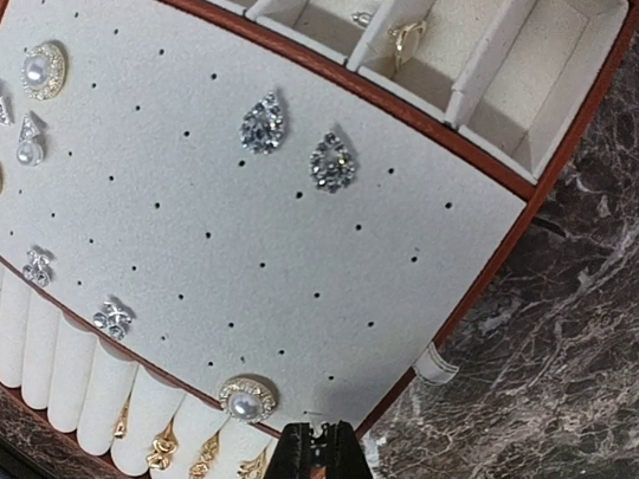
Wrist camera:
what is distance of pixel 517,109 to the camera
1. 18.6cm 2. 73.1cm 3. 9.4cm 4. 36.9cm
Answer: 3.
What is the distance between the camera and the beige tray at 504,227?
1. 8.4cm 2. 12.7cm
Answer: 1.
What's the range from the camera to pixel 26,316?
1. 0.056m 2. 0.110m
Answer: 2.
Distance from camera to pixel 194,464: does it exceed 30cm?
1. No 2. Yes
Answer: 1.
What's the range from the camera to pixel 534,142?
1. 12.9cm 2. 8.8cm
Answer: 2.
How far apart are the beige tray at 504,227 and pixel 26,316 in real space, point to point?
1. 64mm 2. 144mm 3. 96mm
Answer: 2.
